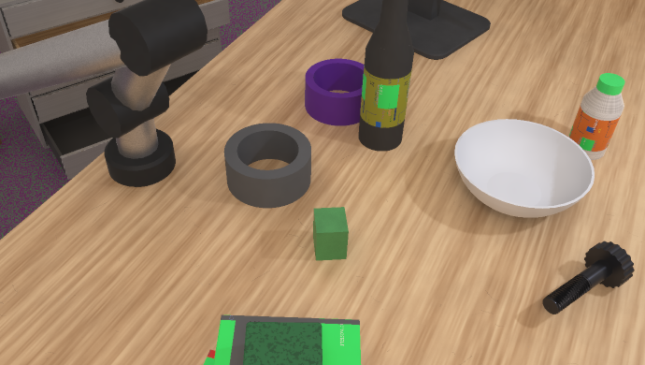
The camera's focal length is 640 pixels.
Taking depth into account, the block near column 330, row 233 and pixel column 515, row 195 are twenty-six centimetres apart.
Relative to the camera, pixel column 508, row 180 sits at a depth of eighty-two centimetres.
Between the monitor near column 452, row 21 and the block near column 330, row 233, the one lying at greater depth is the monitor.
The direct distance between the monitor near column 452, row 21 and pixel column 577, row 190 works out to forty-five centimetres.
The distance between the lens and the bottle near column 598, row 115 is eighty-two centimetres.
